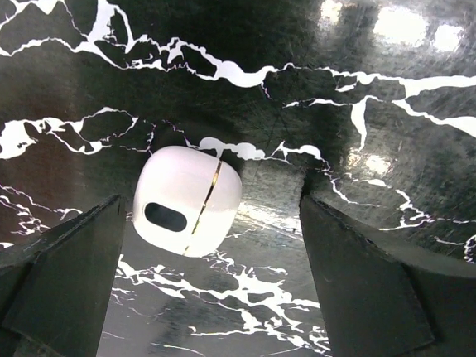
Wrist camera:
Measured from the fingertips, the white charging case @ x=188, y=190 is 2 centimeters away.
